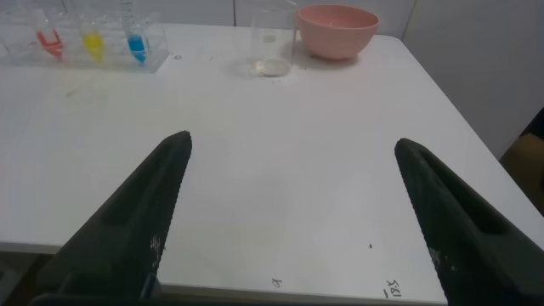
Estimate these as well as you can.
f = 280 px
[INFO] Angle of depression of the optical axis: 42°
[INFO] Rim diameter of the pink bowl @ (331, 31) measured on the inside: 5.5 inches
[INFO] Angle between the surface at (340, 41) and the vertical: 19°
